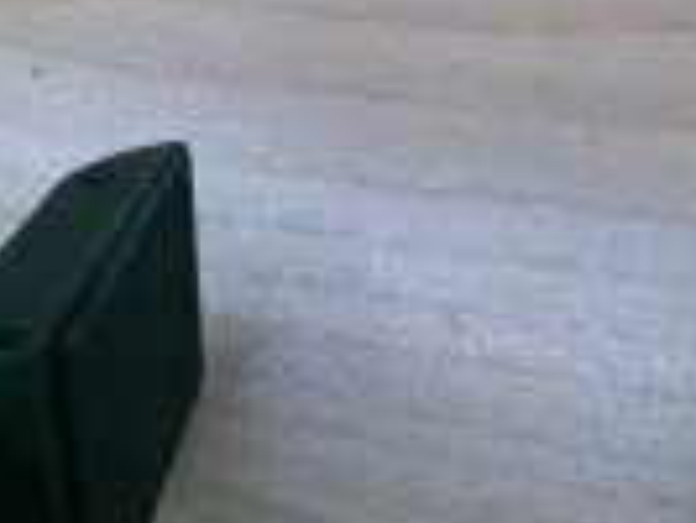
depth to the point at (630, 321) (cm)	11
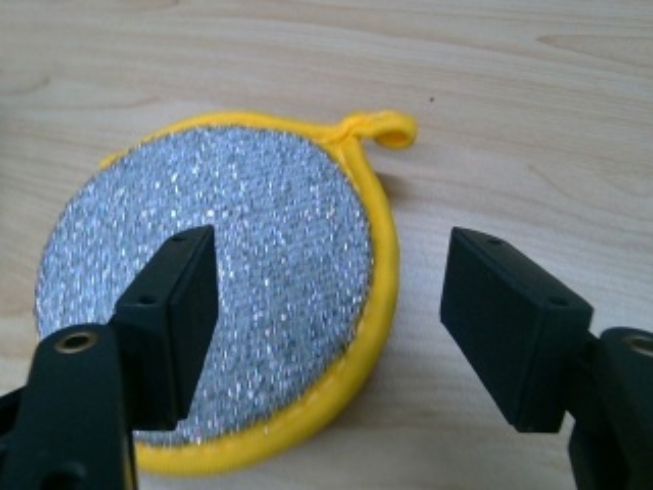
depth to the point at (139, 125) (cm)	19
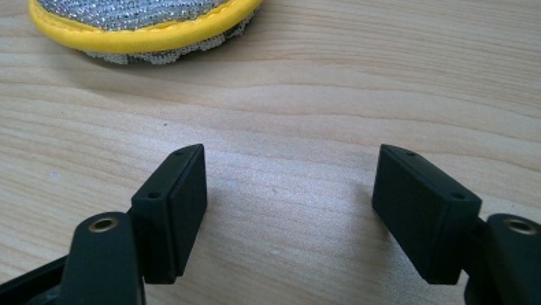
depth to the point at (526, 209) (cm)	11
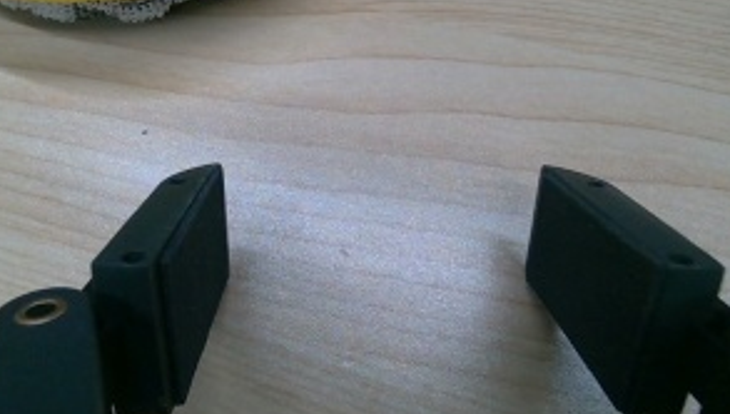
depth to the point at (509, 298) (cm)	11
